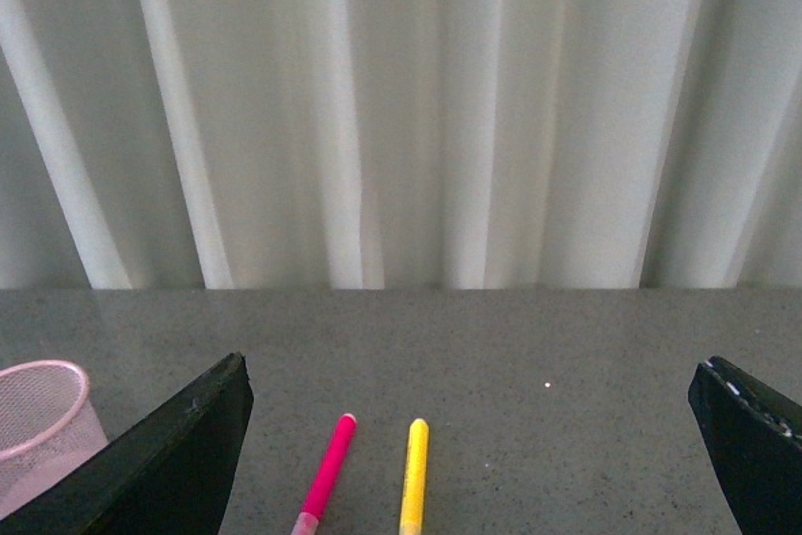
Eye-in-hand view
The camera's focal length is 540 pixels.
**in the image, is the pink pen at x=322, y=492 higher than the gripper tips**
no

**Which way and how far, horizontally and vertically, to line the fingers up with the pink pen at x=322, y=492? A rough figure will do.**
8 centimeters to the left, 28 centimeters down

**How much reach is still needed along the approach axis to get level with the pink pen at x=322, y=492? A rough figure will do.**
18 centimeters

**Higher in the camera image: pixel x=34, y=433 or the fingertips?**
the fingertips

